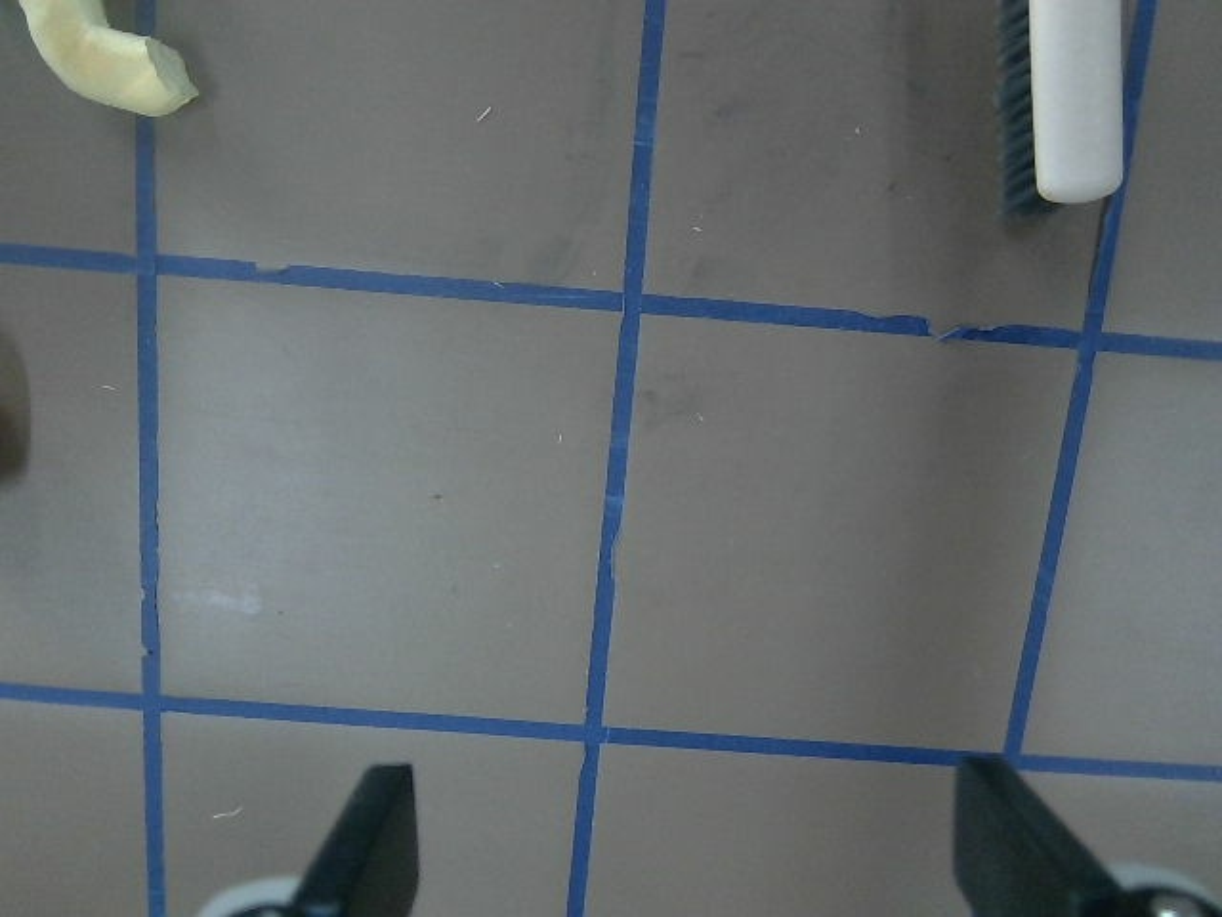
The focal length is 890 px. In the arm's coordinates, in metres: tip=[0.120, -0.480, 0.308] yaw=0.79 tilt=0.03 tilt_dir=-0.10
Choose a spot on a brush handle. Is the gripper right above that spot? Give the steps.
Brush handle: at (1075, 33)
Spot straight below the gripper: (630, 493)
Error right in the image ≈ 0.188 m
Error up in the image ≈ 0.205 m
Image right, in the arm's axes = (cos(yaw), sin(yaw)) = (cos(0.79), sin(0.79)) = (0.704, 0.710)
Image up, in the arm's axes = (-sin(yaw), cos(yaw)) = (-0.710, 0.704)
Move = error right × image right + error up × image up = 0.188 × (0.704, 0.710) + 0.205 × (-0.710, 0.704) = (-0.013, 0.278) m
New position = tip + move = (0.120, -0.480) + (-0.013, 0.278) = (0.107, -0.202) m
Distance to move = √((-0.013)² + 0.278²) = 0.278 m
Lined up (within 0.02 m)? 0.278 ≥ 0.02, so no
